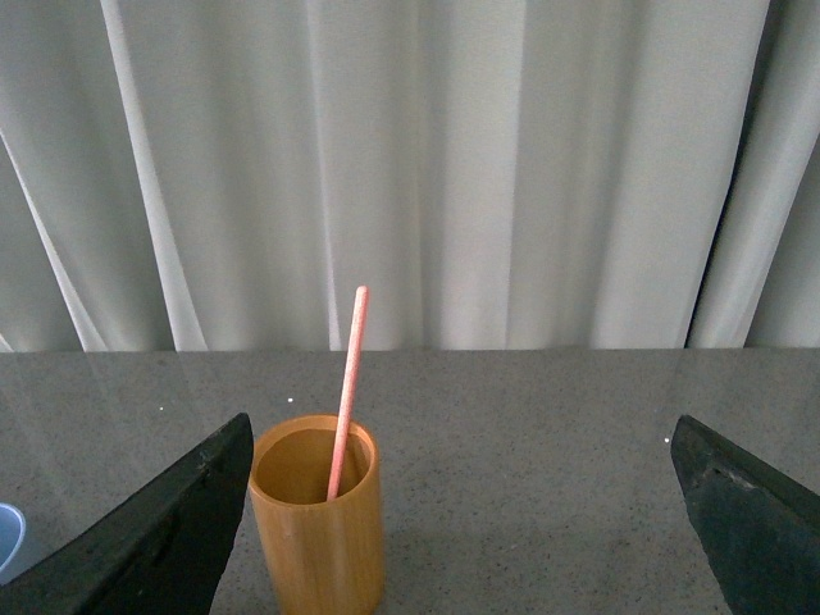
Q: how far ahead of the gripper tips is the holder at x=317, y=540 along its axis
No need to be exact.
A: Roughly 11 cm.
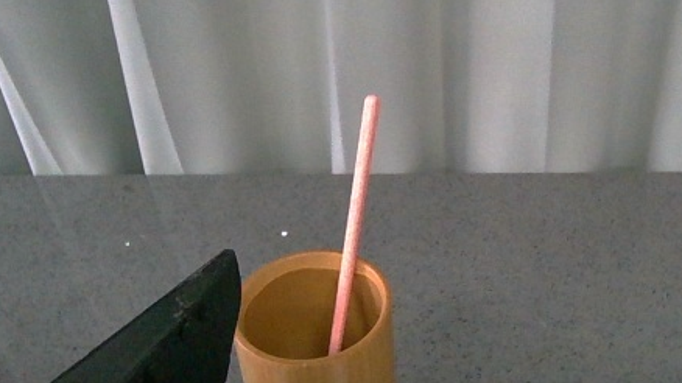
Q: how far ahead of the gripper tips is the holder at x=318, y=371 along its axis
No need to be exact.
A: Roughly 11 cm.
